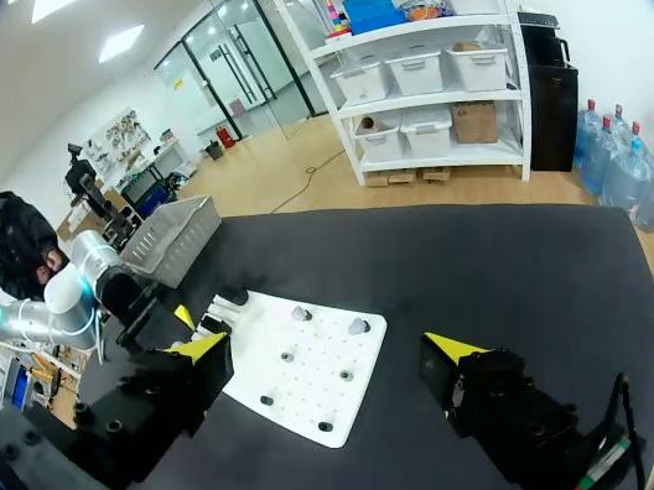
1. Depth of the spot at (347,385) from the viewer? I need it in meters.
About 0.247 meters from the camera.
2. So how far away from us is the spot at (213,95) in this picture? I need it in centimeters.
360.0 centimeters from the camera.
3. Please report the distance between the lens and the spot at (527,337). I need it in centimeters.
19.9 centimeters.
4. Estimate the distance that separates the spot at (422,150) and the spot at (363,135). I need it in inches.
approx 14.8 inches
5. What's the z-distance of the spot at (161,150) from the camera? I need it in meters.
Depth: 3.692 meters.
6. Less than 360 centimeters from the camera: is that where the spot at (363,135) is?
Yes
